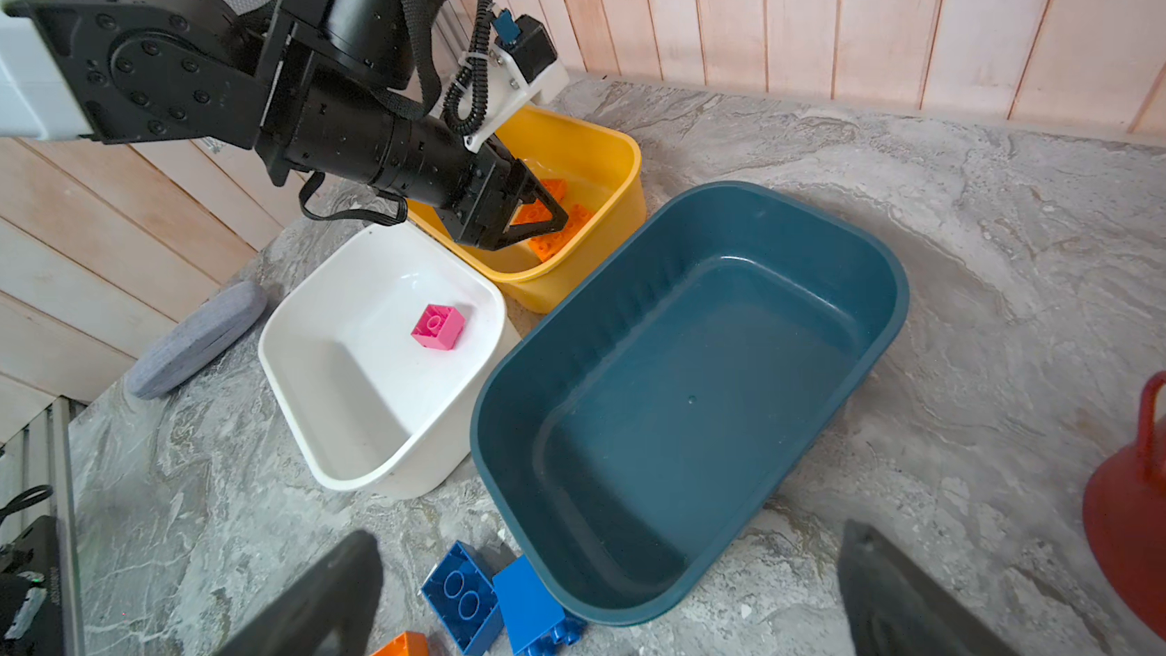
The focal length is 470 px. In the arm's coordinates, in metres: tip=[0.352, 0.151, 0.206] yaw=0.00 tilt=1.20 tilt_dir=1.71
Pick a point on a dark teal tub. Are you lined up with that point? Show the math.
Dark teal tub: pixel (656, 407)
Going straight down, the gripper lands at: (722, 650)
Gap right in the image ≈ -0.022 m
Gap up in the image ≈ 0.125 m
Image right, in the arm's axes = (cos(yaw), sin(yaw)) = (cos(0.00), sin(0.00)) = (1.000, 0.000)
Image up, in the arm's axes = (-sin(yaw), cos(yaw)) = (0.000, 1.000)
Move = gap right × image right + gap up × image up = -0.022 × (1.000, 0.000) + 0.125 × (0.000, 1.000) = (-0.022, 0.125) m
New position = tip + move = (0.352, 0.151) + (-0.022, 0.125) = (0.330, 0.276) m
Length of the move = √((-0.022)² + 0.125²) = 0.127 m
Lined up (within 0.02 m)? 0.127 ≥ 0.02, so no
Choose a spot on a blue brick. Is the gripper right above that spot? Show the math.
Blue brick: pixel (461, 596)
Going straight down, the gripper lands at: (722, 650)
Gap right in the image ≈ -0.144 m
Gap up in the image ≈ 0.028 m
Image right, in the arm's axes = (cos(yaw), sin(yaw)) = (cos(0.00), sin(0.00)) = (1.000, 0.000)
Image up, in the arm's axes = (-sin(yaw), cos(yaw)) = (0.000, 1.000)
Move = gap right × image right + gap up × image up = -0.144 × (1.000, 0.000) + 0.028 × (0.000, 1.000) = (-0.144, 0.028) m
New position = tip + move = (0.352, 0.151) + (-0.144, 0.028) = (0.208, 0.179) m
Length of the move = √((-0.144)² + 0.028²) = 0.147 m
Lined up (within 0.02 m)? 0.147 ≥ 0.02, so no
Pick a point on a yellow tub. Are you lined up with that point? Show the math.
Yellow tub: pixel (562, 146)
Going straight down, the gripper lands at: (722, 650)
Gap right in the image ≈ -0.088 m
Gap up in the image ≈ 0.392 m
Image right, in the arm's axes = (cos(yaw), sin(yaw)) = (cos(0.00), sin(0.00)) = (1.000, 0.000)
Image up, in the arm's axes = (-sin(yaw), cos(yaw)) = (0.000, 1.000)
Move = gap right × image right + gap up × image up = -0.088 × (1.000, 0.000) + 0.392 × (0.000, 1.000) = (-0.088, 0.392) m
New position = tip + move = (0.352, 0.151) + (-0.088, 0.392) = (0.264, 0.543) m
Length of the move = √((-0.088)² + 0.392²) = 0.402 m
Lined up (within 0.02 m)? 0.402 ≥ 0.02, so no
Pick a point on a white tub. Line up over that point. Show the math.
White tub: pixel (377, 398)
Going straight down, the gripper lands at: (722, 650)
Gap right in the image ≈ -0.269 m
Gap up in the image ≈ 0.178 m
Image right, in the arm's axes = (cos(yaw), sin(yaw)) = (cos(0.00), sin(0.00)) = (1.000, 0.000)
Image up, in the arm's axes = (-sin(yaw), cos(yaw)) = (0.000, 1.000)
Move = gap right × image right + gap up × image up = -0.269 × (1.000, 0.000) + 0.178 × (0.000, 1.000) = (-0.269, 0.178) m
New position = tip + move = (0.352, 0.151) + (-0.269, 0.178) = (0.083, 0.329) m
Length of the move = √((-0.269)² + 0.178²) = 0.323 m
Lined up before moving (within 0.02 m)? 0.323 ≥ 0.02, so no
